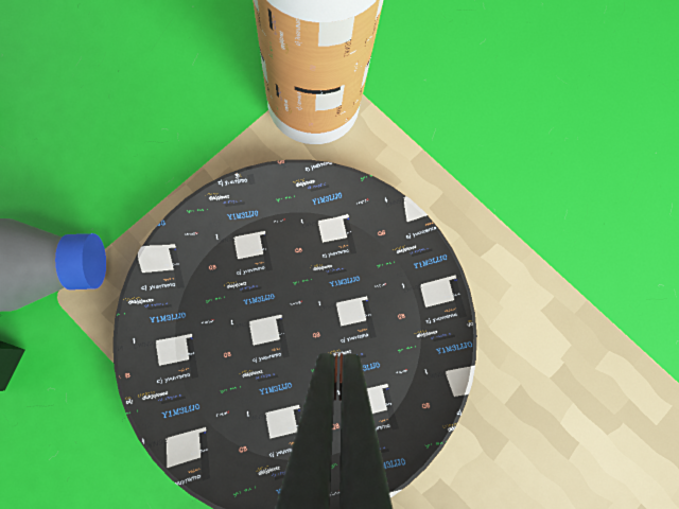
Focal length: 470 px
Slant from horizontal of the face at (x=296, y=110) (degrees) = 90°
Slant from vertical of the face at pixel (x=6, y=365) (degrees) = 0°
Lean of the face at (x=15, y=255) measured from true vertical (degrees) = 67°
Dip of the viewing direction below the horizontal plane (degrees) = 76°
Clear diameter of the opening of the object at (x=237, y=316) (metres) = 0.20 metres
